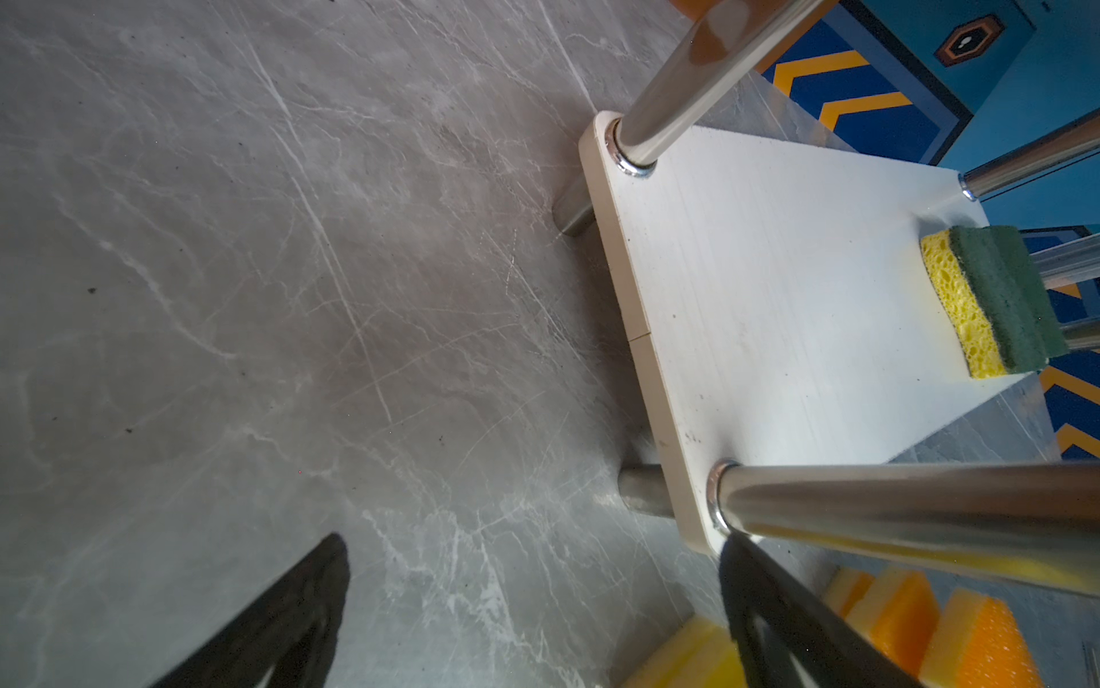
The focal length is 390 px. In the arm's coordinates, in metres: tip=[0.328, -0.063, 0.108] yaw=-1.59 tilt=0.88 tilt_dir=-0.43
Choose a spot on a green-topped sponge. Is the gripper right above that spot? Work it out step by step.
Green-topped sponge: at (987, 282)
Going straight down, the gripper lands at: (447, 518)
Error right in the picture ≈ 0.381 m
Error up in the picture ≈ 0.146 m
Picture right, in the arm's axes = (cos(yaw), sin(yaw)) = (cos(-1.59), sin(-1.59)) = (-0.019, -1.000)
Picture up, in the arm's axes = (-sin(yaw), cos(yaw)) = (1.000, -0.019)
Move = error right × picture right + error up × picture up = 0.381 × (-0.019, -1.000) + 0.146 × (1.000, -0.019) = (0.139, -0.384) m
New position = tip + move = (0.328, -0.063) + (0.139, -0.384) = (0.467, -0.447) m
Length of the move = √(0.139² + (-0.384)²) = 0.408 m
Lined up (within 0.02 m)? 0.408 ≥ 0.02, so no
